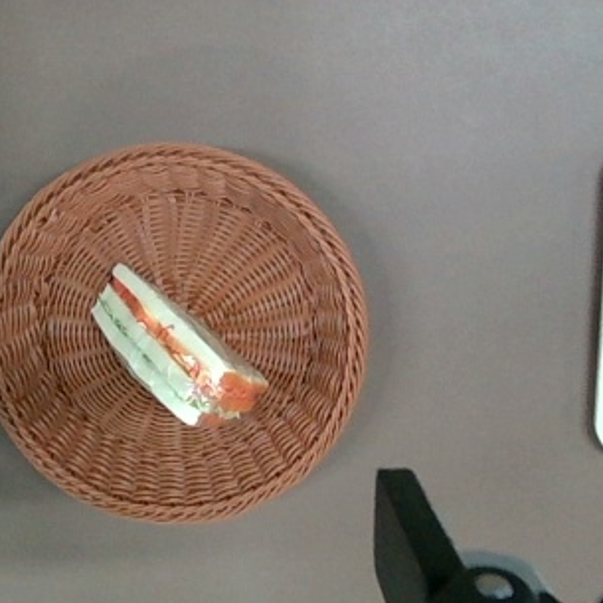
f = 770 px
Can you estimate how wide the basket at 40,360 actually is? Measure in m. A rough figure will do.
Approximately 0.29 metres.
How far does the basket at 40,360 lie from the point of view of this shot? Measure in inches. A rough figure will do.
24 inches, roughly.
